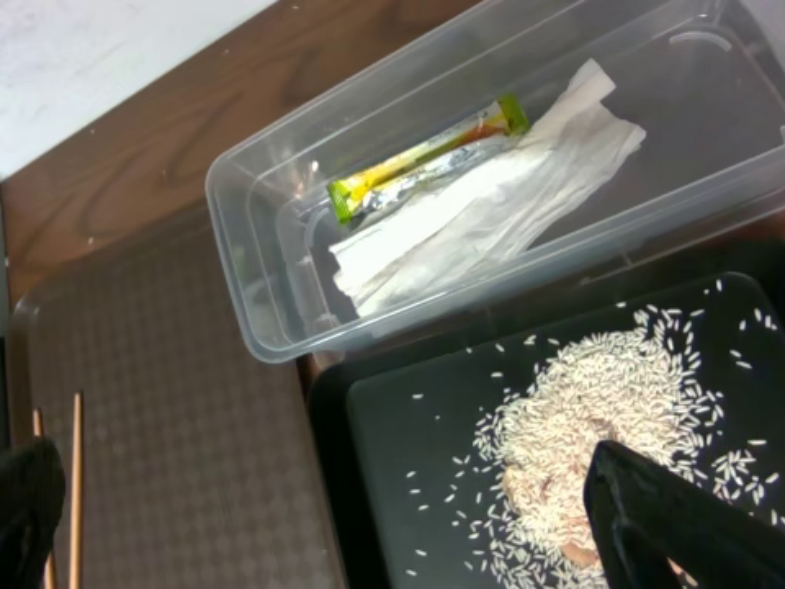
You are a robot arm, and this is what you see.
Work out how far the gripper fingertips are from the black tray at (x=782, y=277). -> roughly 30.4 cm
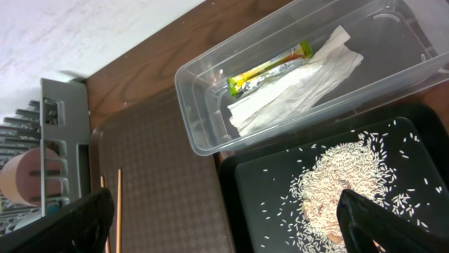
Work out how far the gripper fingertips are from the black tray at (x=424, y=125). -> roughly 30.5 cm
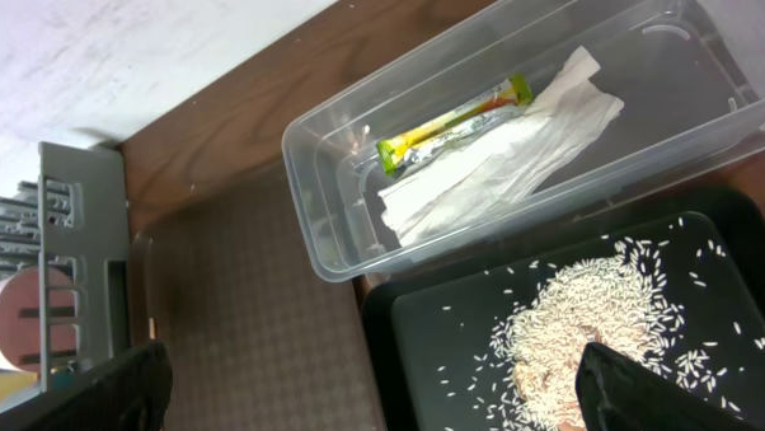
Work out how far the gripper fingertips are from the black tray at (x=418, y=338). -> roughly 27.1 cm
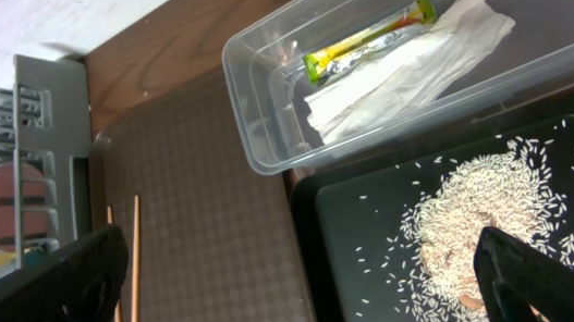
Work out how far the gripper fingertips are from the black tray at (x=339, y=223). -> roughly 27.1 cm
